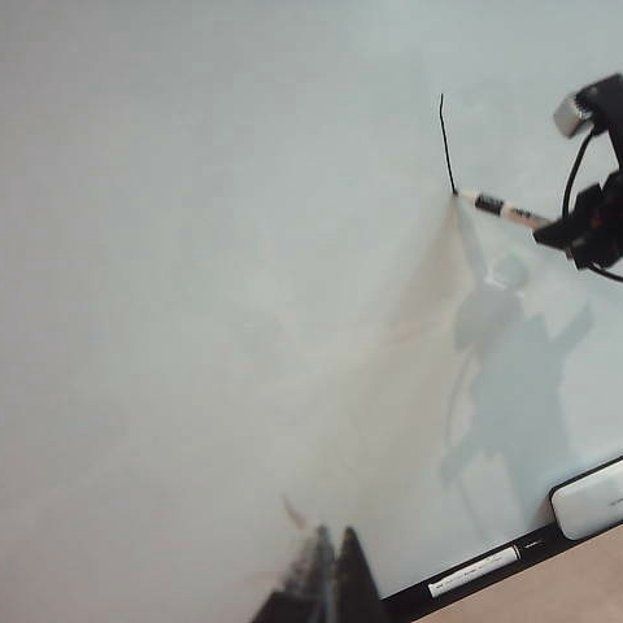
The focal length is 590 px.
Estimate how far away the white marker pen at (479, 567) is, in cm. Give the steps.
Physical size: about 10.5 cm
Opposite edges: (430, 590), (517, 551)
Apparent size = sqrt((517 - 430)^2 + (590 - 551)^2) = 95 px
Distance from the camera = focal length * physical size / apparent size = 590 * 10.5 / 95 = 65.2 cm
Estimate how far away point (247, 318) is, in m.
0.541
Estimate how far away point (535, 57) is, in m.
0.555
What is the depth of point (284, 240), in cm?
53.4
